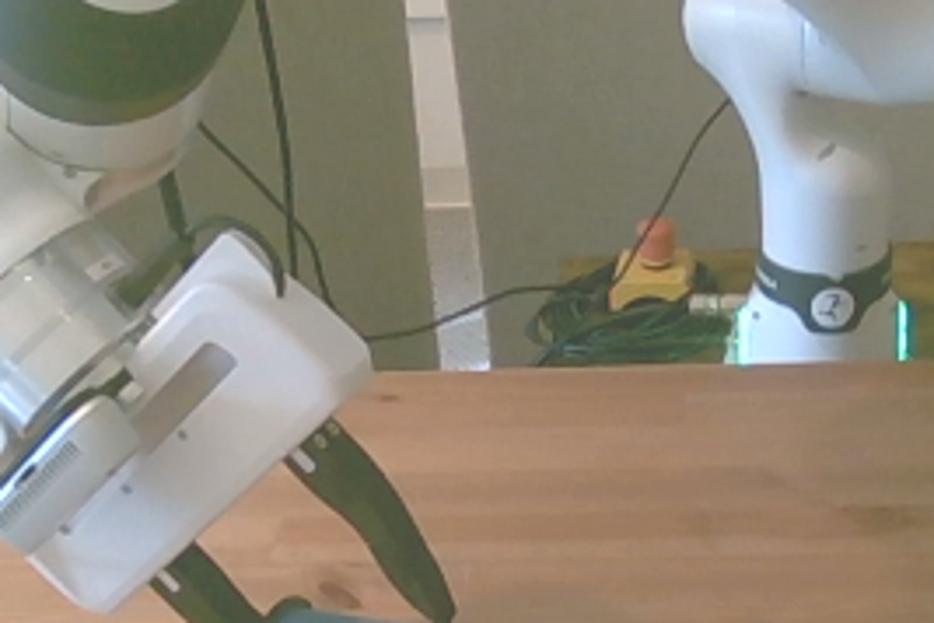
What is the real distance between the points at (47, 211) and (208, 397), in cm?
9.8
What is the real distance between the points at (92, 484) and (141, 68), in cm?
18.8
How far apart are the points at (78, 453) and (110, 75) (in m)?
0.168
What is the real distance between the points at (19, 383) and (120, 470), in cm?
6.0
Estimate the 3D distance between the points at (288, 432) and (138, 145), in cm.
13.4
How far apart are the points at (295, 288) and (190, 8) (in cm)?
11.0
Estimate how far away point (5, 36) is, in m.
0.482
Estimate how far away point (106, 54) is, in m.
0.485
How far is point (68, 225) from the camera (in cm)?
55.1
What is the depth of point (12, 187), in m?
0.540
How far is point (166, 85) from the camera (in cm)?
50.2
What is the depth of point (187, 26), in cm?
49.4
